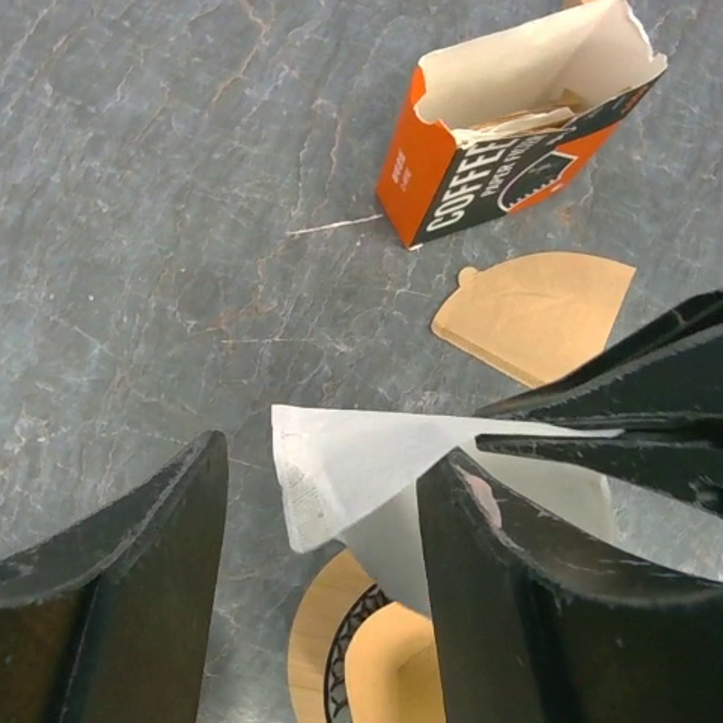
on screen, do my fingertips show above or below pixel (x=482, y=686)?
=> above
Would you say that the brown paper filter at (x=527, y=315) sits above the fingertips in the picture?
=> yes
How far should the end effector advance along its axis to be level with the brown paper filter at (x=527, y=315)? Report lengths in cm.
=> 23.1 cm
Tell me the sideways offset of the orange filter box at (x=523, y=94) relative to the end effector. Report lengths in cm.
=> 12.9 cm to the right
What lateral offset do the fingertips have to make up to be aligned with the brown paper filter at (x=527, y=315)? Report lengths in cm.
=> 14.2 cm to the right
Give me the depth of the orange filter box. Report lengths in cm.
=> 41.4 cm
